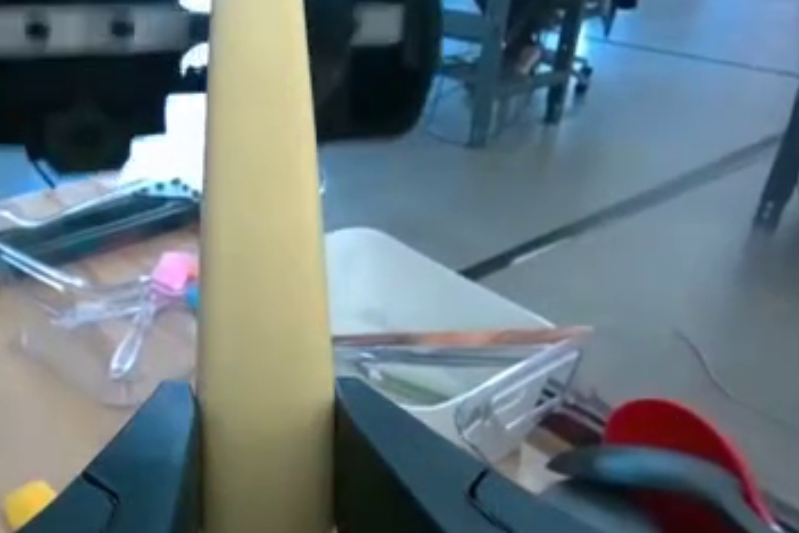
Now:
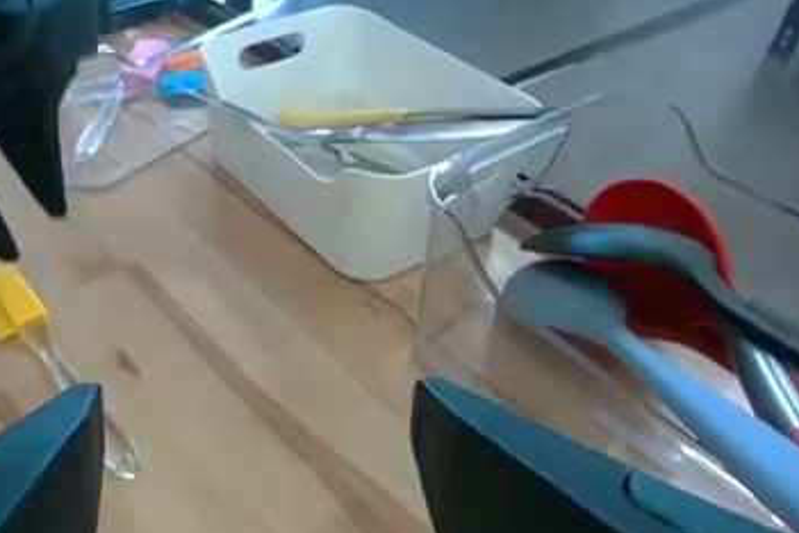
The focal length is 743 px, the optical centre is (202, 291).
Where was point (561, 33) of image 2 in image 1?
[552, 209]
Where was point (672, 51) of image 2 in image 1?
[661, 224]
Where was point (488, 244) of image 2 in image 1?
[516, 463]
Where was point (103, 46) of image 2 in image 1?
[129, 257]
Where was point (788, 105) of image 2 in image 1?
[782, 274]
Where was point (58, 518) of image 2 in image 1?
on the gripper
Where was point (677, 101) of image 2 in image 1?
[673, 272]
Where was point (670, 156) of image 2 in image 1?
[674, 325]
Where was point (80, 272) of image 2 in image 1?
hidden
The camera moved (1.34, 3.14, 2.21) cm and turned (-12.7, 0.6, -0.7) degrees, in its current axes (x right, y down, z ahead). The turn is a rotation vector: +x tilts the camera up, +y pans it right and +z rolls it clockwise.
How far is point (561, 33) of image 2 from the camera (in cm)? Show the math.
Match in image 1: (552, 209)
Lens distortion: small
Corrected for the turn = (552, 209) rotated by (12.7, -0.6, 0.7) degrees = (562, 41)
Parallax in y = 41 - 33 = 8 px, too small to triangulate
Depth: about 270.3 cm
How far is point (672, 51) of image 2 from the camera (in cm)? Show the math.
Match in image 1: (661, 224)
Lens distortion: small
Corrected for the turn = (661, 224) rotated by (12.7, -0.6, 0.7) degrees = (673, 59)
Parallax in y = 59 - 51 = 8 px, too small to triangulate
Depth: about 257.7 cm
